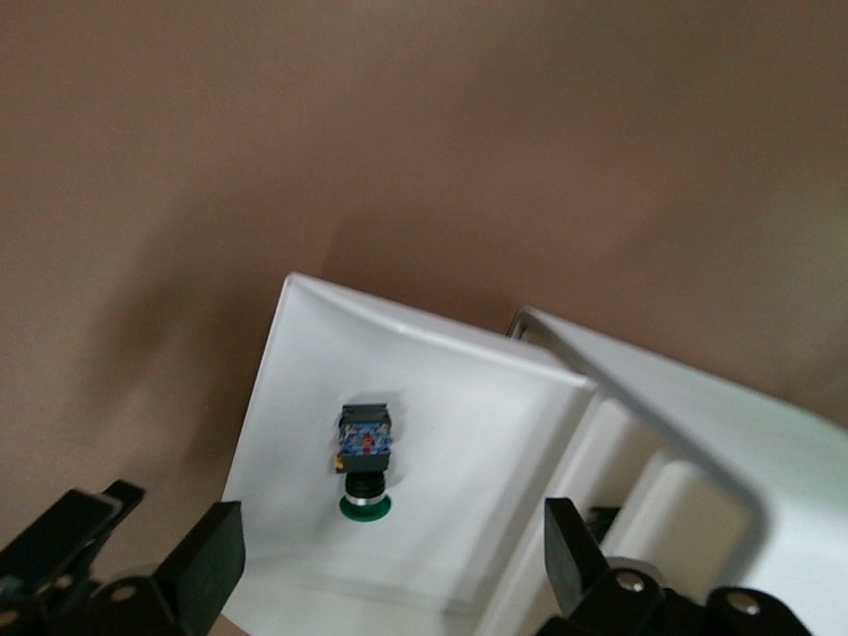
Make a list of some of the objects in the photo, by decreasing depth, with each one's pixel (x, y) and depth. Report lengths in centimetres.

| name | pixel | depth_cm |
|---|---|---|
| white plastic tray | [484, 422] | 39.2 |
| white plastic container | [714, 481] | 21.1 |
| white plastic tray | [742, 486] | 19.7 |

